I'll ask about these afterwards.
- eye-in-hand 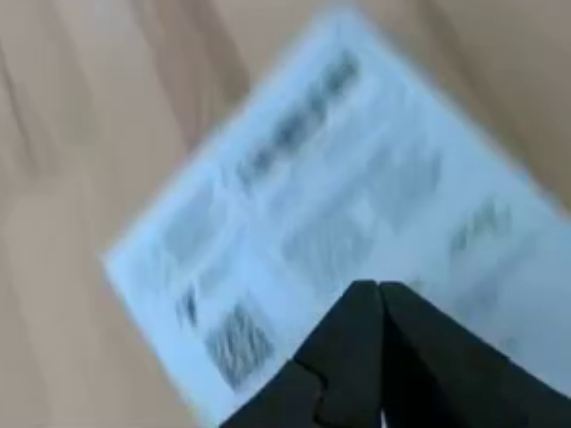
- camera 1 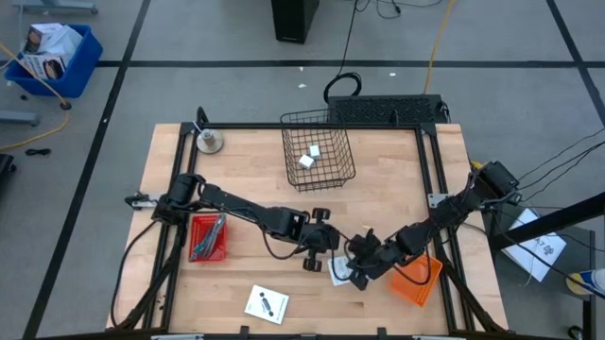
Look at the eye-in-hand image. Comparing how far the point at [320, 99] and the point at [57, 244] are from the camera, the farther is the point at [57, 244].
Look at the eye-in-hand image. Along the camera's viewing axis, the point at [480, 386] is 7cm out.
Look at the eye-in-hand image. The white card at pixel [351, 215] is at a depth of 14cm.
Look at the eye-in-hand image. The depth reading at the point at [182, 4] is 17cm.
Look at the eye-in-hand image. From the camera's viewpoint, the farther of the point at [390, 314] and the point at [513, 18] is the point at [513, 18].
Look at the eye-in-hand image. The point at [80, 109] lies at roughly 18cm from the camera.
